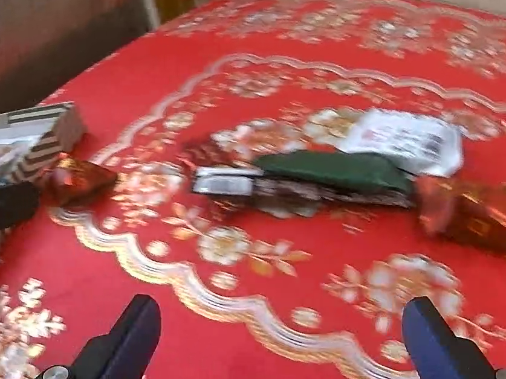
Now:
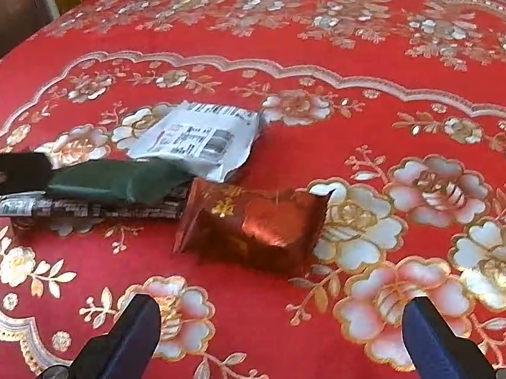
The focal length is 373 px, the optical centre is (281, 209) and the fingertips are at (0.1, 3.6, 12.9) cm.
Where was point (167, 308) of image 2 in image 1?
[418, 281]
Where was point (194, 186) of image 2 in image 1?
[425, 179]
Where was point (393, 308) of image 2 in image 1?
out of view
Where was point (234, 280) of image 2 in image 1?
[471, 258]
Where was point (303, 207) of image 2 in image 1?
out of view
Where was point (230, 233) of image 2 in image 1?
[477, 217]
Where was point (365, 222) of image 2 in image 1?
out of view
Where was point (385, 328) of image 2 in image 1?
out of view
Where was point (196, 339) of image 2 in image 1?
[449, 306]
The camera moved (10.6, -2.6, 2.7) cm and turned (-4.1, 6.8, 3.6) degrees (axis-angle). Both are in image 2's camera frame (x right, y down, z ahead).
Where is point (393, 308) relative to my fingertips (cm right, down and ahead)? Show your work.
In image 1: out of view, so can't triangulate
Depth: about 15.8 cm
Right of the camera: about 5.1 cm
Down from the camera: about 4.5 cm
Offset = (right, down, depth) - fingertips = (5.1, 4.5, 15.8) - (0.1, 3.6, 12.9) = (5.0, 0.9, 2.9) cm
Between the fingers? no
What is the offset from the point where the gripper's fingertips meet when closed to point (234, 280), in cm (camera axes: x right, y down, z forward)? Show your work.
In image 1: (471, 258)
Lens distortion: too large to triangulate
Depth: about 17.4 cm
Right of the camera = (x - centre x) * depth / focal length = (234 - 281) * 17.4 / 373 = -2.2 cm
Down from the camera = (y - centre y) * depth / focal length = (280 - 209) * 17.4 / 373 = 3.3 cm
Offset = (right, down, depth) - fingertips = (-2.2, 3.3, 17.4) - (0.1, 3.6, 12.9) = (-2.3, -0.3, 4.5) cm
Between the fingers? no
